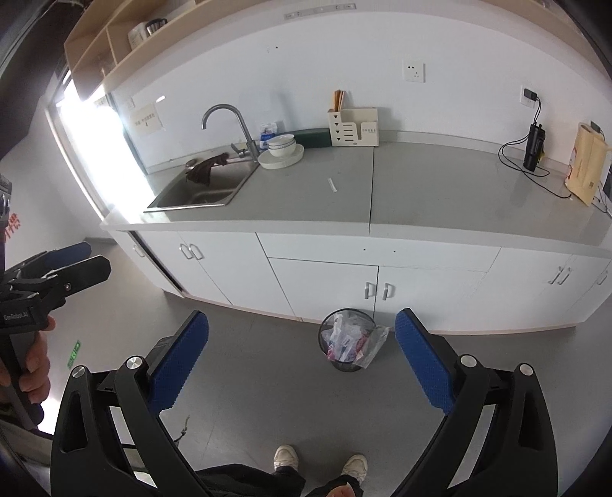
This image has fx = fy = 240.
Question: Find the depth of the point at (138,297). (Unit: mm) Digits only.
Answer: 1642

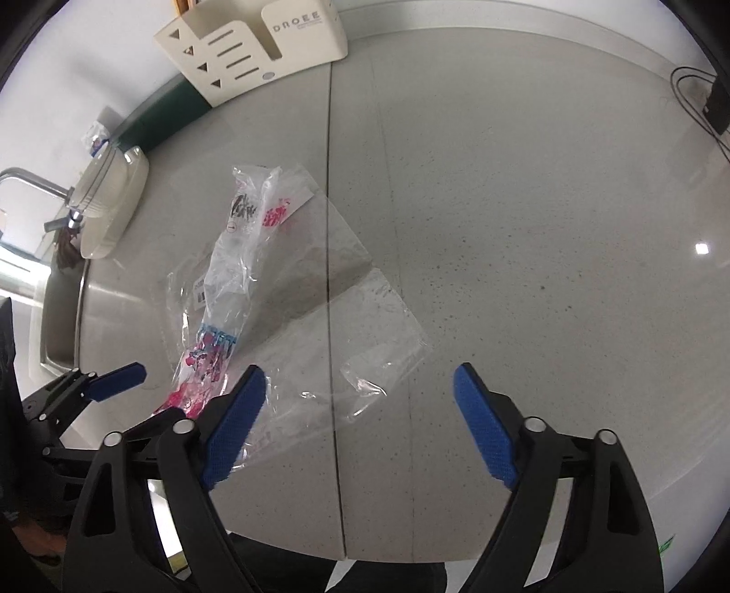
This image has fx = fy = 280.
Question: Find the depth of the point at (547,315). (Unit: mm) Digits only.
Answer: 151

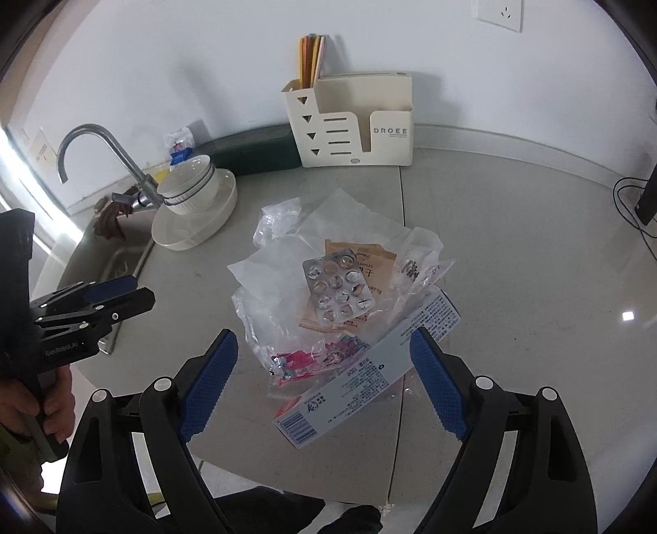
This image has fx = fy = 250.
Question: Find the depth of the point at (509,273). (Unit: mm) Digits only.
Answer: 281

